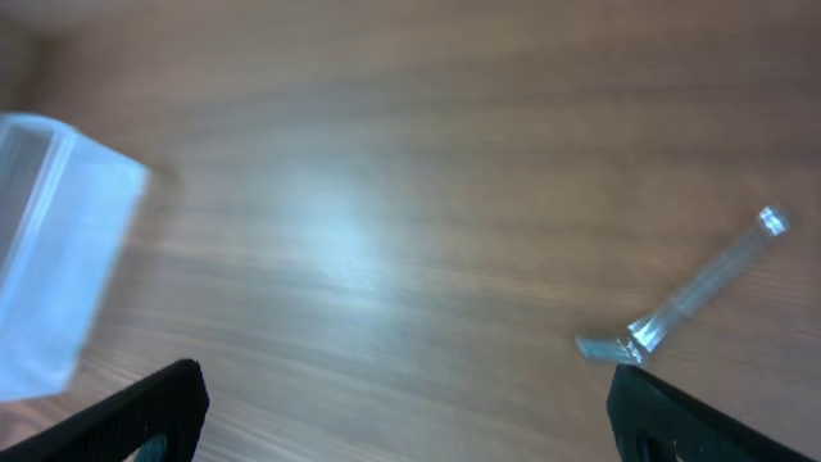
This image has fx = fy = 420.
[INFO] the wrench at [625, 348] distance along gripper axis: 13.5 cm
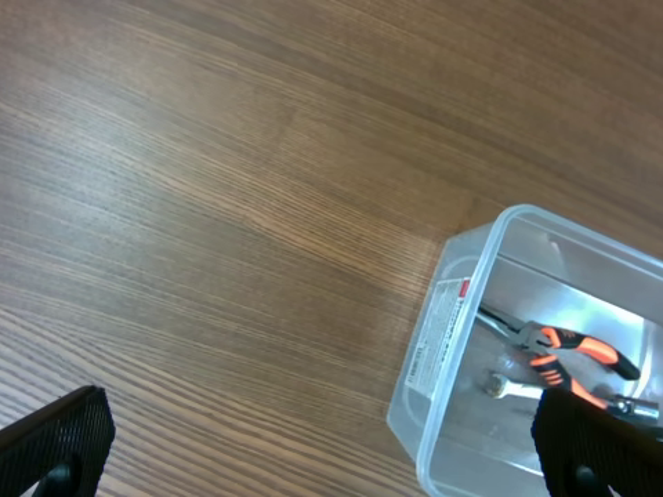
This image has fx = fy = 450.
[INFO] the black-and-orange handle at [567, 338] distance along gripper axis: 22.6 cm
